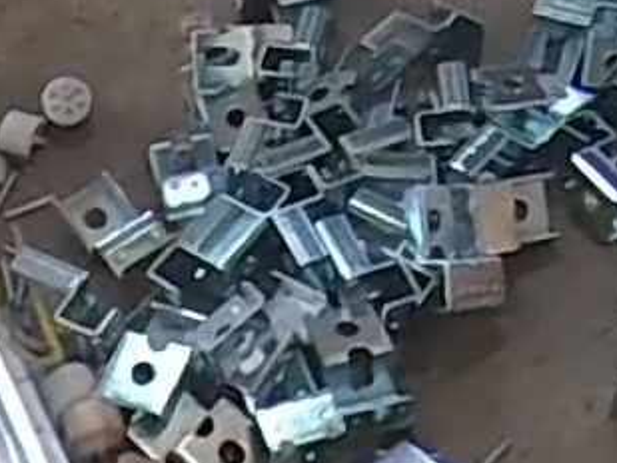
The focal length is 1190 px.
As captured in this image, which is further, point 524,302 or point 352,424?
point 524,302

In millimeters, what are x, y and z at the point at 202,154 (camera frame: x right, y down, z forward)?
(-73, -53, 822)

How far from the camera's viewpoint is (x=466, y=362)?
75.7 centimetres

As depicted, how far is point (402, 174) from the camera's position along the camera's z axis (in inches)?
32.05

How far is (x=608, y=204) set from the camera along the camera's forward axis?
806 mm

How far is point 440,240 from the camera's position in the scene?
77.0cm

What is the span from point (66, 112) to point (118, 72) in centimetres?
8.2

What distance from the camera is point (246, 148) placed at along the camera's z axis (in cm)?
82.2

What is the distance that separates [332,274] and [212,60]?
21.6cm

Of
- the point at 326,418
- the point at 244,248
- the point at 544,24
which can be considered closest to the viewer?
the point at 326,418

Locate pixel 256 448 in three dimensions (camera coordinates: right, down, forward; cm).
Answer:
(-3.0, 12.4, 69.3)

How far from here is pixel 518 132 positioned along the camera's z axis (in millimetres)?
849

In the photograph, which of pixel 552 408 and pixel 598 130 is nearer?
pixel 552 408

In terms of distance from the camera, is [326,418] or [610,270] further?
[610,270]

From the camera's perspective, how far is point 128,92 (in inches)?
36.93

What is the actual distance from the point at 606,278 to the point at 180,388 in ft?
0.953

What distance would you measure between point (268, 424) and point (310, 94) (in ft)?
0.913

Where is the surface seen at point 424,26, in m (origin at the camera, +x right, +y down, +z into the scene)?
(0.089, -0.158, 0.912)

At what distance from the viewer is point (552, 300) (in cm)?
78.5

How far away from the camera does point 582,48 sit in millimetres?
913

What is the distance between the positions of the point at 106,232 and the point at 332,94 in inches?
7.55

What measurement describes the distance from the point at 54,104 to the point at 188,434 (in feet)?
0.947

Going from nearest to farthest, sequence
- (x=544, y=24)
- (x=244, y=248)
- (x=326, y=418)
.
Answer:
(x=326, y=418), (x=244, y=248), (x=544, y=24)
